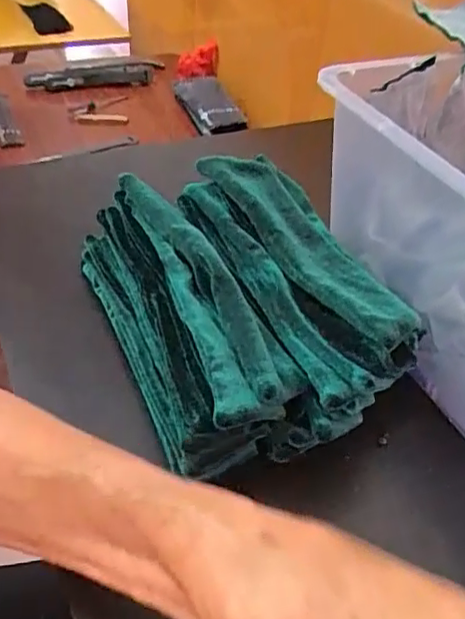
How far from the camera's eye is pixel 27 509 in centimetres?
21.0

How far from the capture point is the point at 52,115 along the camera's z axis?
1175 millimetres

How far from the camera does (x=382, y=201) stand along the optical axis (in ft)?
1.13

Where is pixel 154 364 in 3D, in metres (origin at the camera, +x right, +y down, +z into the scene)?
(-0.043, 0.030, 0.317)

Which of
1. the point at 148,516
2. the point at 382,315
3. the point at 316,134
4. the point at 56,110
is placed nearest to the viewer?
the point at 148,516

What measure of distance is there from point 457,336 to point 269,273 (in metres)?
0.10

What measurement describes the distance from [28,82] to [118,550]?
1172mm

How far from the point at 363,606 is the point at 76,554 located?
0.11m

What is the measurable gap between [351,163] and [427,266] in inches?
2.98

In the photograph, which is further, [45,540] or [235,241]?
[235,241]

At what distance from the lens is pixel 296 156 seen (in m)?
0.64

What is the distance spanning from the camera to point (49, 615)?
497 mm

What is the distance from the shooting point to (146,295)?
0.33 metres

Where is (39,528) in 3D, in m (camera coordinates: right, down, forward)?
(-0.069, 0.079, 0.208)

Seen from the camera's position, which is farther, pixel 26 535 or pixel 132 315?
pixel 132 315

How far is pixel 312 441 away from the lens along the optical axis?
0.28 m

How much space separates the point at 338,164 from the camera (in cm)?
34.9

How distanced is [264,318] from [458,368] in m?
0.11

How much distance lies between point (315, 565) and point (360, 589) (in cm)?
1.2

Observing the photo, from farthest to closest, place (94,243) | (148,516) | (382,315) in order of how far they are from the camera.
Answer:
(94,243), (382,315), (148,516)

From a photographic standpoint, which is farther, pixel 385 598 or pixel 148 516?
pixel 148 516

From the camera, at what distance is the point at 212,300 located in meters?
0.29

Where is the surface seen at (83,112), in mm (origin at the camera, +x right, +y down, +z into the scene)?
(-281, -373, 1095)
